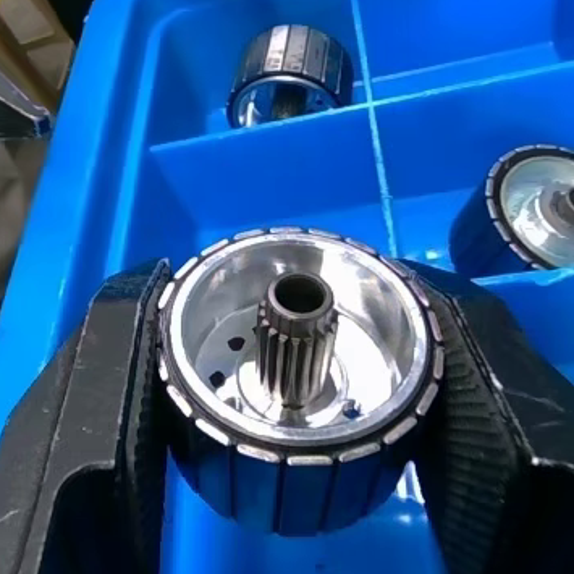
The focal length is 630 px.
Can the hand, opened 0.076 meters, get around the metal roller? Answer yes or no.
yes
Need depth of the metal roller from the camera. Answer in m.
0.073
